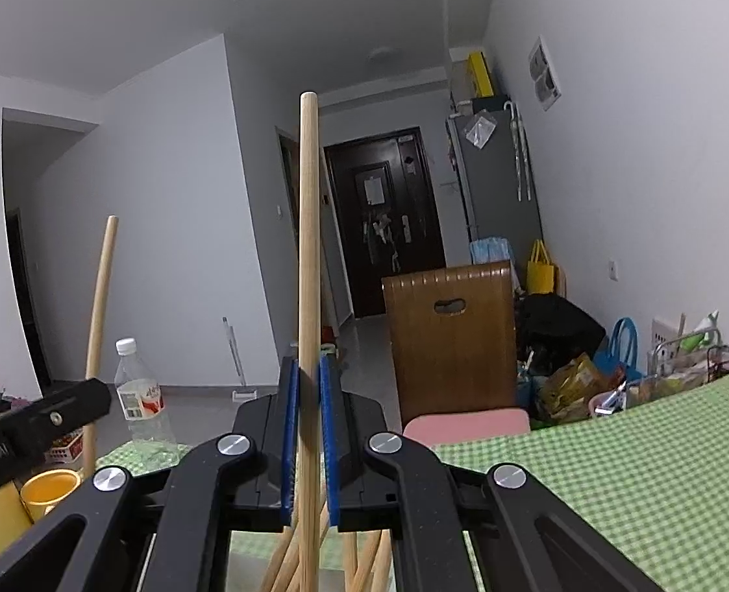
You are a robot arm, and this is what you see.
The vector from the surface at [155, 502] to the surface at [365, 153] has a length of 15.9 feet.
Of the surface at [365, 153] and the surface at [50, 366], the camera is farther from the surface at [365, 153].
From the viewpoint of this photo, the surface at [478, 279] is 3.8 feet away.
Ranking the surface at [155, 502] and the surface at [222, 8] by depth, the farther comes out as the surface at [222, 8].
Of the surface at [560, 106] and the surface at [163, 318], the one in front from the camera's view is the surface at [560, 106].
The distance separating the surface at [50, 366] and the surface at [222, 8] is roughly 12.8 feet.
